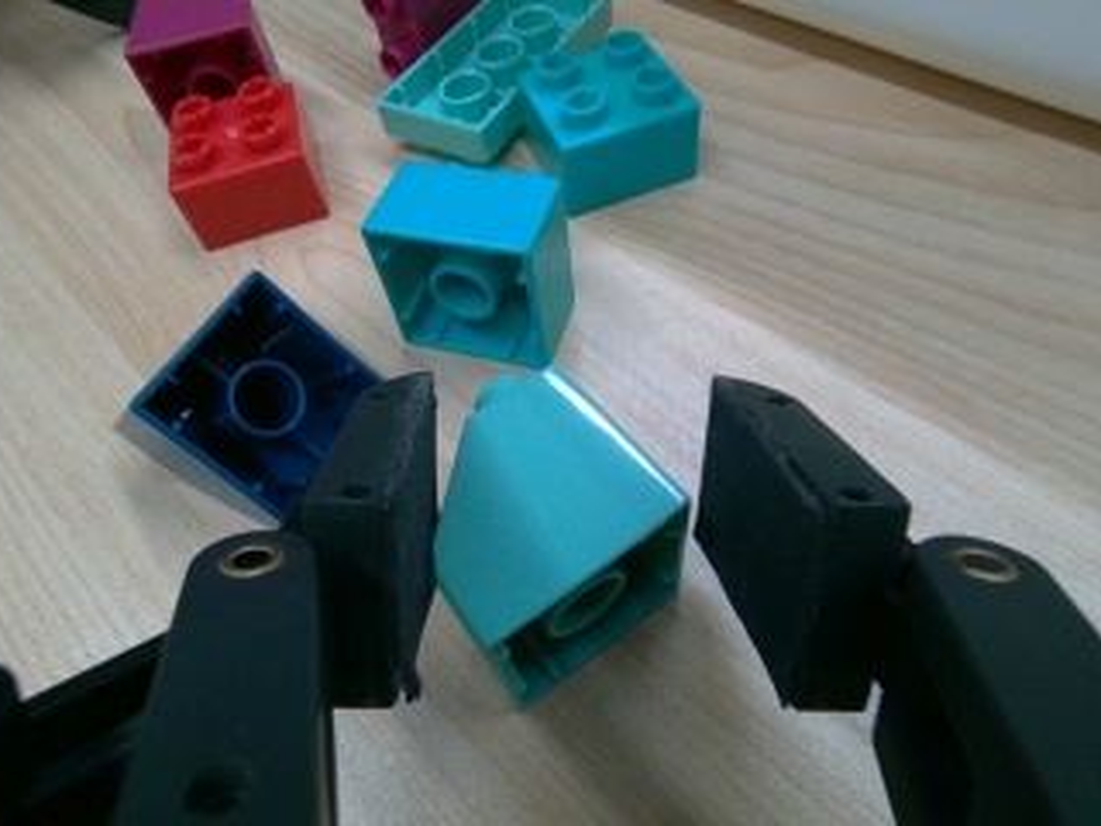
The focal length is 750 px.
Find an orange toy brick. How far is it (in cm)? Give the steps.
Pixel: (246, 187)
Edge pixels: (171, 181), (310, 142)
Size in pixels = sqrt((310 - 171)**2 + (181 - 142)**2) = 144 px
Real size ~ 3.2 cm
Depth = focal length * real size / size in pixels = 750 * 3.2 / 144 = 16.7 cm
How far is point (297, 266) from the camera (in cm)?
17.3
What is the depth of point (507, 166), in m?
0.182
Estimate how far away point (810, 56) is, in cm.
18.9
